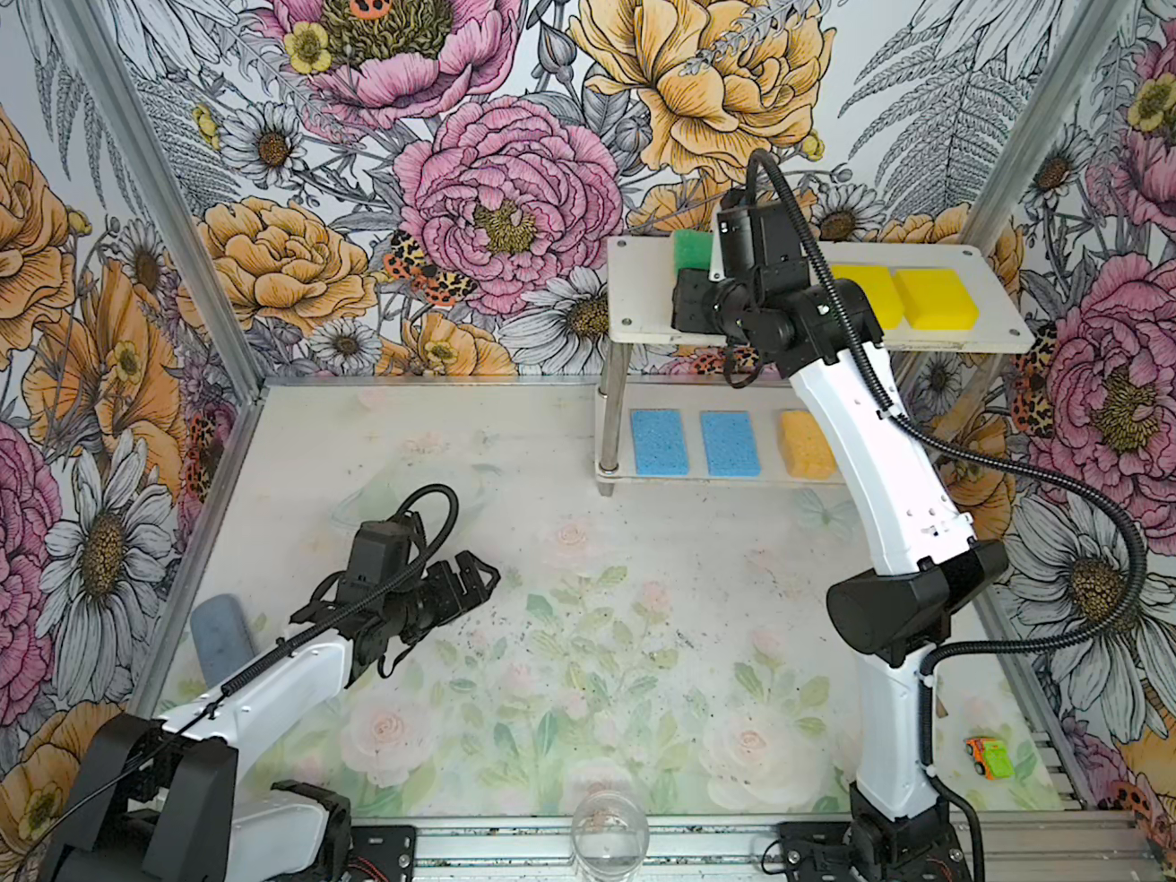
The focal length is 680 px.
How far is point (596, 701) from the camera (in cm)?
87.2
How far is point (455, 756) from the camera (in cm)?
83.0
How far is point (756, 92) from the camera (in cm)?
91.0
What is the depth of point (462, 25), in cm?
85.0
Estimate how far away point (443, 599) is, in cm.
79.2
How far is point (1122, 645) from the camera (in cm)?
80.4
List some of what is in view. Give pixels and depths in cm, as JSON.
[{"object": "grey oval object", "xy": [221, 634], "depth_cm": 90.6}, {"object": "clear glass cup", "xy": [609, 834], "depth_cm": 78.3}, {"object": "small toy car", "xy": [991, 758], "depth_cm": 80.5}, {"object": "aluminium front rail", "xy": [463, 865], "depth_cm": 76.5}]
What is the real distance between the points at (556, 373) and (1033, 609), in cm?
82.6
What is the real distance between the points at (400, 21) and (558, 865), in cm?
102.0
